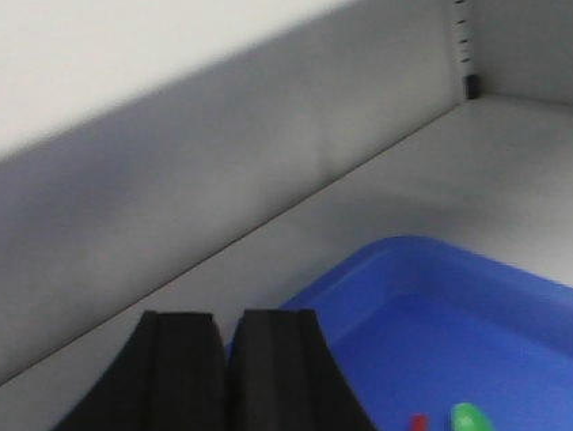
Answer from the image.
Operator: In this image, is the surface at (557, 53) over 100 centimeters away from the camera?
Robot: No.
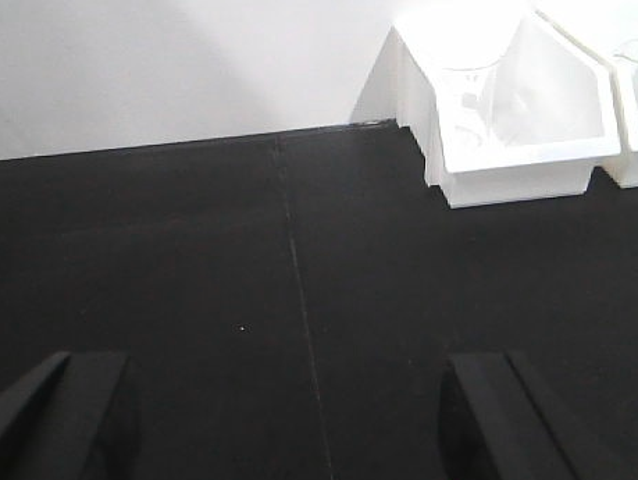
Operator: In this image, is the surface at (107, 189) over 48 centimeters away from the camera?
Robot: Yes.
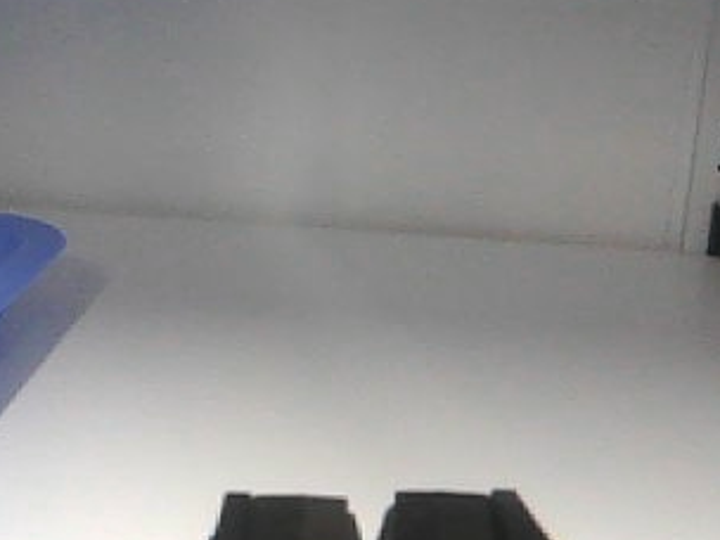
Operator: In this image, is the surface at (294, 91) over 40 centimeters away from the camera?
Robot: Yes.
